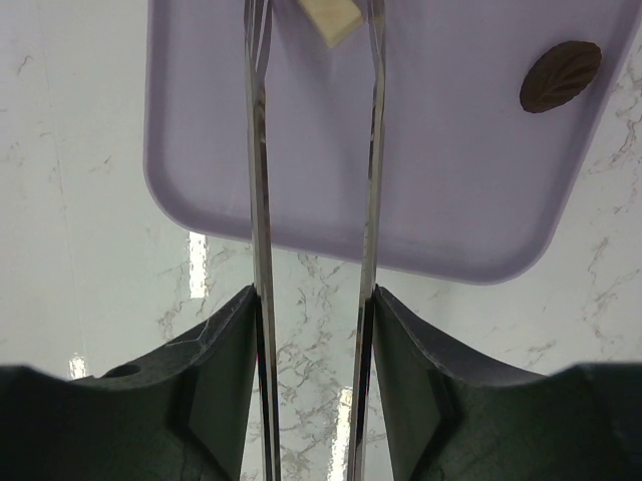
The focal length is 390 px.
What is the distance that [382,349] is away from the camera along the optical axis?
119 millimetres

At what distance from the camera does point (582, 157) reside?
0.656 feet

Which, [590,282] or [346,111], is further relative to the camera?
[590,282]

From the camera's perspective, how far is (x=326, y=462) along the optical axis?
0.943ft

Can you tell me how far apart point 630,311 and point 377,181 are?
6.91 inches

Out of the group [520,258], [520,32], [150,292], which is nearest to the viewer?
[520,32]

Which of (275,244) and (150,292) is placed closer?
(275,244)

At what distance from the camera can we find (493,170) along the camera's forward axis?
209 millimetres

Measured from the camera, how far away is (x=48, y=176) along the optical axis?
0.23 metres

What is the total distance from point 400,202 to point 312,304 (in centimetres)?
8.2

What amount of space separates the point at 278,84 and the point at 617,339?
0.25 meters

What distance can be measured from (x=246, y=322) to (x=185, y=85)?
0.14 metres

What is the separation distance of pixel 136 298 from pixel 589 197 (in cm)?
27.4

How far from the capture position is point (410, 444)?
8.5 centimetres

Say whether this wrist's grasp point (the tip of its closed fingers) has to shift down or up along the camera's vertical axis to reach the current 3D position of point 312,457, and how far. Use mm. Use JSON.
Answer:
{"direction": "down", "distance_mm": 138}

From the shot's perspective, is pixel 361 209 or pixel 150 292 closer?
pixel 361 209

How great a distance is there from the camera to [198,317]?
0.824 ft

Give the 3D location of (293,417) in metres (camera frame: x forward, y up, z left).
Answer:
(0.274, -0.124, 0.018)

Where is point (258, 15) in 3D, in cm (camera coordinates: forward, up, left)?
(19.0, 11.0, 3.0)

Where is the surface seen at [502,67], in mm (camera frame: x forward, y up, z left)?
(192, 86, -90)

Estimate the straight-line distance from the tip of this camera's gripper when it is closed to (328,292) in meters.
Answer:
0.09

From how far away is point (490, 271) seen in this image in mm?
225

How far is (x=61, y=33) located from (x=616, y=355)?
1.213ft

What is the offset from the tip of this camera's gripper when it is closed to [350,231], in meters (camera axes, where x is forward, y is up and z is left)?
(0.075, 0.026, -0.020)

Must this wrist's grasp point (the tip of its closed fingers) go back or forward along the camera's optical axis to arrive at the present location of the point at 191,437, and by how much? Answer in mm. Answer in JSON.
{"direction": "back", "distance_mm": 81}

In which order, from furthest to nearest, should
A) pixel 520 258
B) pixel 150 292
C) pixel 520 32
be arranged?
pixel 150 292 > pixel 520 258 > pixel 520 32

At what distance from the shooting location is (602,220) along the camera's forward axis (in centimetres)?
21.8
